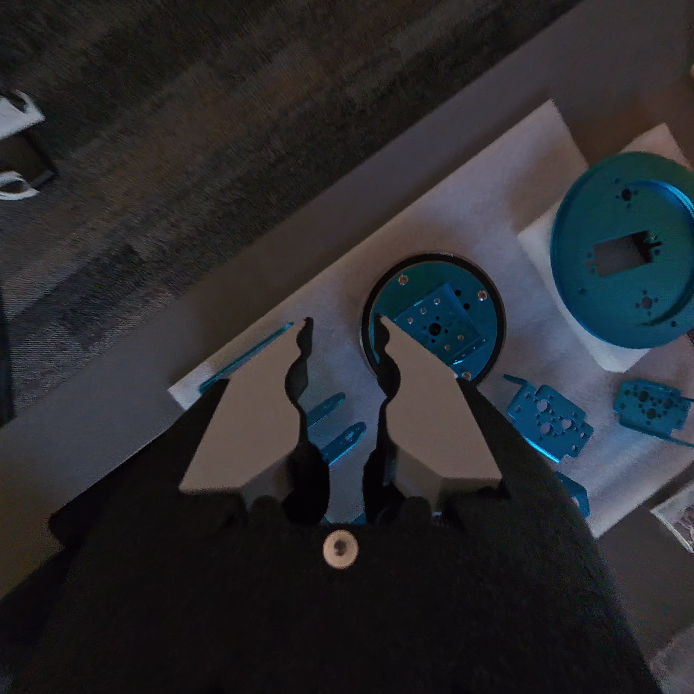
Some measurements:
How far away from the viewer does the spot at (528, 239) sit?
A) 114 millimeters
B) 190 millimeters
B
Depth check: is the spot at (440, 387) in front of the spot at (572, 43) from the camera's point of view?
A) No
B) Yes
B
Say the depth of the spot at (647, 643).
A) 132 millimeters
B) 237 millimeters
B
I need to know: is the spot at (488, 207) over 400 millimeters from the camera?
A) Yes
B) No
B
